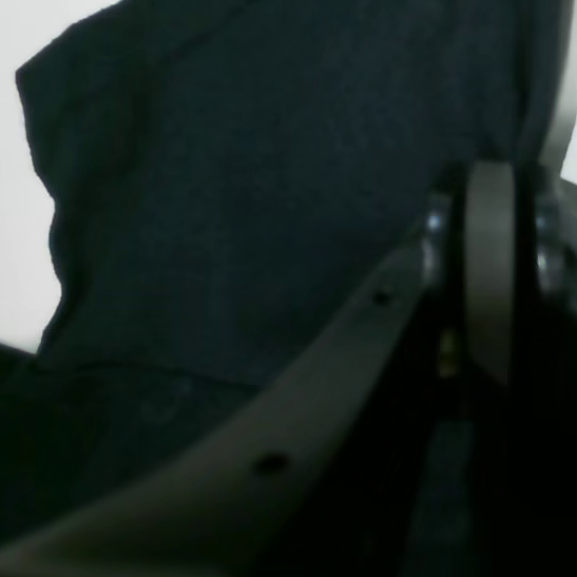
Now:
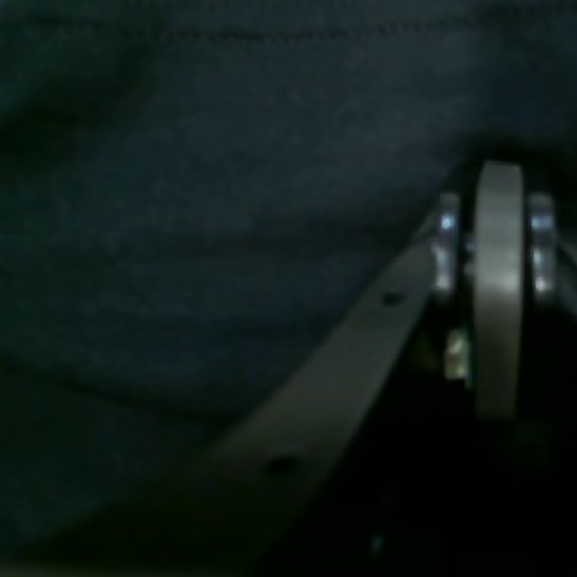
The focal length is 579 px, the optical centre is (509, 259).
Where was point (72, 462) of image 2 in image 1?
out of view
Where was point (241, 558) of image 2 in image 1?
on the gripper
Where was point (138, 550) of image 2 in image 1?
on the gripper
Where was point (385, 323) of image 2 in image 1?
on the gripper
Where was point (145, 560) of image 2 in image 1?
on the gripper
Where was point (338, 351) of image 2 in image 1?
on the gripper
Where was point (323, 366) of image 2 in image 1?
on the gripper
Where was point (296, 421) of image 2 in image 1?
on the gripper
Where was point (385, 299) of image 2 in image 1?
on the gripper
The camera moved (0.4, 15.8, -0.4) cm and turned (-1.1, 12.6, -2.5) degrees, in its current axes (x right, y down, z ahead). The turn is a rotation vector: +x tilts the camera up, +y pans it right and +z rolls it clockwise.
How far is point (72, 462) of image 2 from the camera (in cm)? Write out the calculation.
In image 1: out of view, so can't triangulate
Depth by eye ≈ 15.6 cm
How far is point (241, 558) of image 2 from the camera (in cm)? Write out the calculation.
In image 1: it moves with the camera, so can't triangulate
Depth by eye ≈ 4.6 cm
